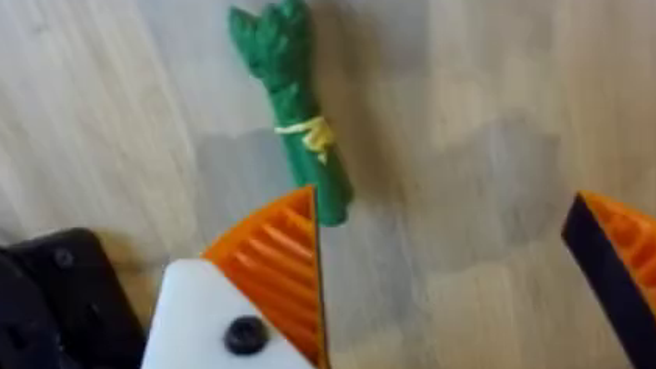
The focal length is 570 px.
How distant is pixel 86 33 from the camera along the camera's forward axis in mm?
253

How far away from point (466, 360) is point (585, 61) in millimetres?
164

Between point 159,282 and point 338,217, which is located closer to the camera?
point 338,217

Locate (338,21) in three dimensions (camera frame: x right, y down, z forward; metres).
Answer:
(0.005, -0.075, 0.265)

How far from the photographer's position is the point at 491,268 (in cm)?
29.8

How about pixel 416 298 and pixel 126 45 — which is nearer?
pixel 126 45

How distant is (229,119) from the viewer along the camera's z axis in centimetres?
26.7

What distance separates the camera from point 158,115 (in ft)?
0.86

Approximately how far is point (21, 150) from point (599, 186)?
283mm

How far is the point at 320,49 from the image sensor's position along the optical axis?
0.27 m

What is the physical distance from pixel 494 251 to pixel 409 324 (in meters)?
0.06

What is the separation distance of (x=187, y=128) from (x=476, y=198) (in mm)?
146

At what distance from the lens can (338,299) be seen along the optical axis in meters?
0.29

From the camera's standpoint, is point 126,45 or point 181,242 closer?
point 126,45

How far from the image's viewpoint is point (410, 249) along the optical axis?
11.43 inches

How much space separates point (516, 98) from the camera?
0.28m

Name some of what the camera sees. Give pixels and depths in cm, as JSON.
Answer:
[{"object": "vegetable", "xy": [298, 101], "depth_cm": 23.7}]

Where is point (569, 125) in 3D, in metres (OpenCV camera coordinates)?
(0.119, -0.029, 0.287)
